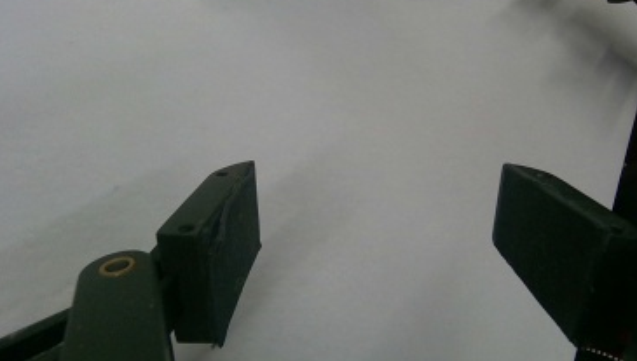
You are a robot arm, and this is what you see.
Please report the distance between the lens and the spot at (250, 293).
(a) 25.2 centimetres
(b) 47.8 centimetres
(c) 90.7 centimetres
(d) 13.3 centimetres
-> (d)
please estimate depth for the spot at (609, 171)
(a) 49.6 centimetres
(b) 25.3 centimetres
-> (b)
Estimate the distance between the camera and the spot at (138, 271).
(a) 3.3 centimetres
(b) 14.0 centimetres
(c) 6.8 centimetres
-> (c)
